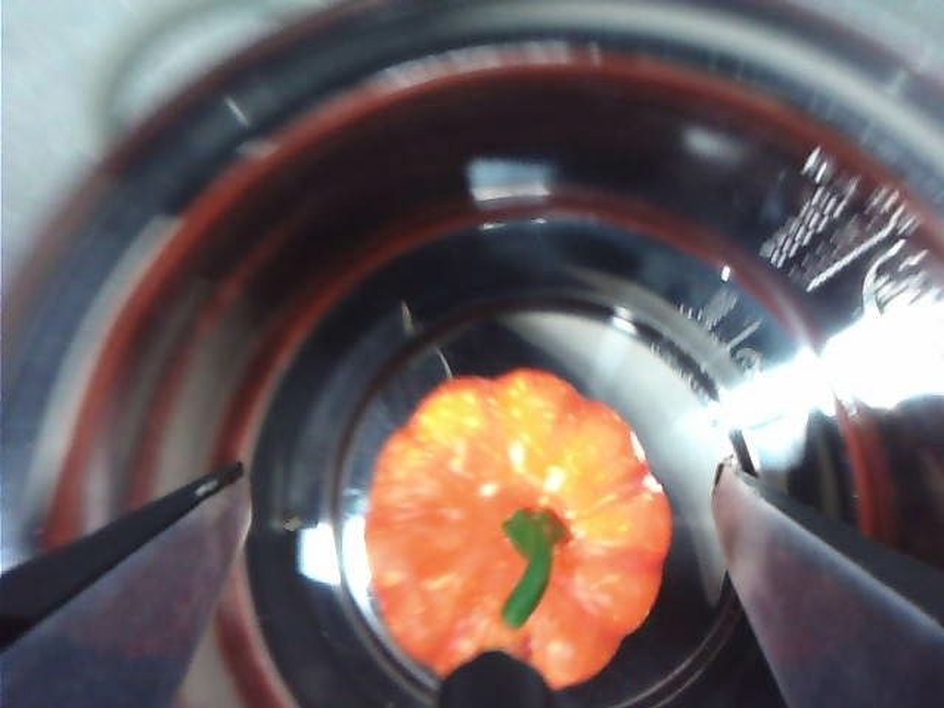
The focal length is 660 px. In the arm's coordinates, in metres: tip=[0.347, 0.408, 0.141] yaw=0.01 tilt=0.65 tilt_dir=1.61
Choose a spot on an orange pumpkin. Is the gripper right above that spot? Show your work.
Orange pumpkin: at (459, 503)
Going straight down, the gripper lands at: (483, 484)
Error right in the image: about -0.005 m
Error up in the image: about -0.004 m
Image right, in the arm's axes = (cos(yaw), sin(yaw)) = (cos(0.01), sin(0.01)) = (1.000, 0.010)
Image up, in the arm's axes = (-sin(yaw), cos(yaw)) = (-0.010, 1.000)
Move = error right * image right + error up * image up = -0.005 * (1.000, 0.010) + (-0.004) * (-0.010, 1.000) = (-0.005, -0.004) m
Goal = tip + move = (0.347, 0.408) + (-0.005, -0.004) = (0.342, 0.404) m
Length of the move = sqrt((-0.005)^2 + (-0.004)^2) = 0.006 m
Lined up (within 0.02 m)? 0.006 < 0.02, so yes
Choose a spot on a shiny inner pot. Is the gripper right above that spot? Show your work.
Shiny inner pot: at (487, 221)
Going straight down, the gripper lands at: (483, 484)
Error right in the image: about 0.000 m
Error up in the image: about 0.086 m
Image right, in the arm's axes = (cos(yaw), sin(yaw)) = (cos(0.01), sin(0.01)) = (1.000, 0.010)
Image up, in the arm's axes = (-sin(yaw), cos(yaw)) = (-0.010, 1.000)
Move = error right * image right + error up * image up = 0.000 * (1.000, 0.010) + 0.086 * (-0.010, 1.000) = (-0.001, 0.086) m
Goal = tip + move = (0.347, 0.408) + (-0.001, 0.086) = (0.346, 0.494) m
Length of the move = sqrt((-0.001)^2 + 0.086^2) = 0.086 m
Lined up (within 0.02 m)? 0.086 >= 0.02, so no
